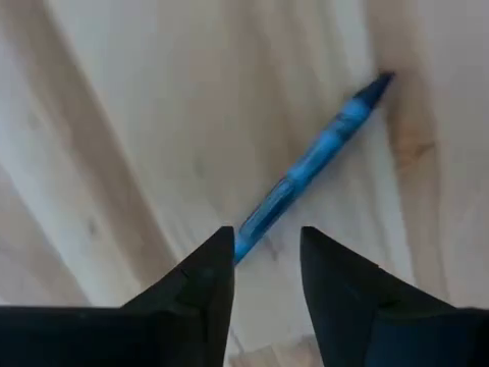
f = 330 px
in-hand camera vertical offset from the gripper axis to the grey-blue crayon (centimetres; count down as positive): -4.2
